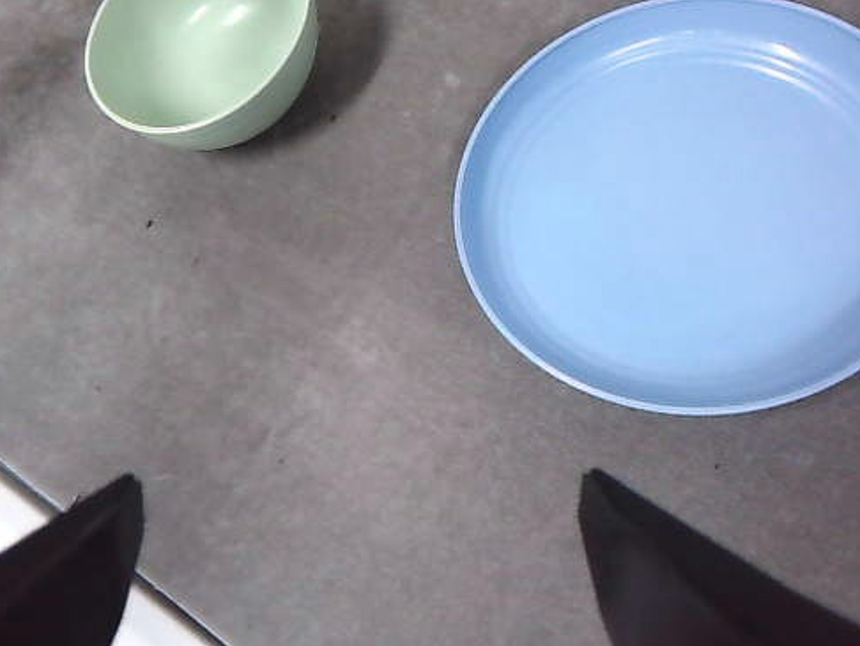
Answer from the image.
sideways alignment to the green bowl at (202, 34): Left by 9.7 cm
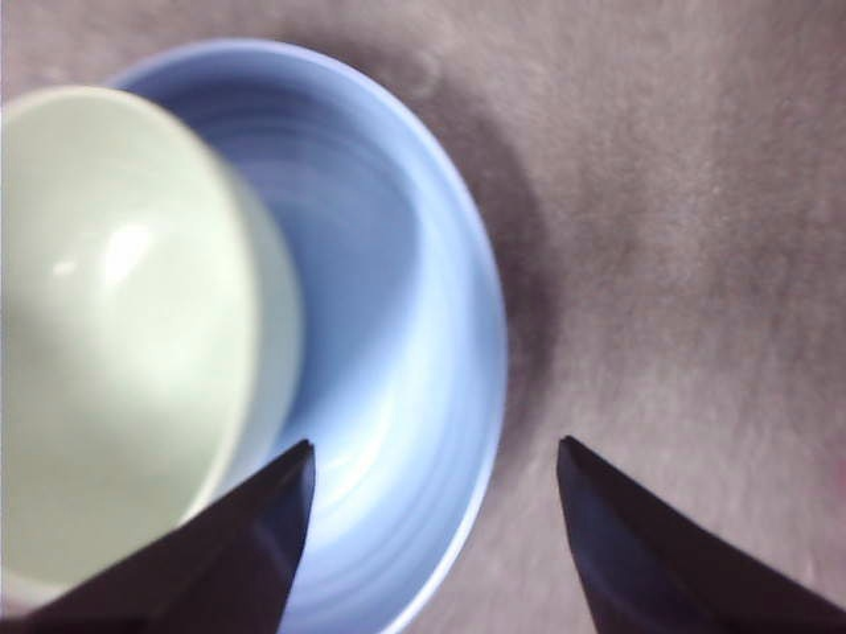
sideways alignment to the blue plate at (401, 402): Left by 1.1 cm
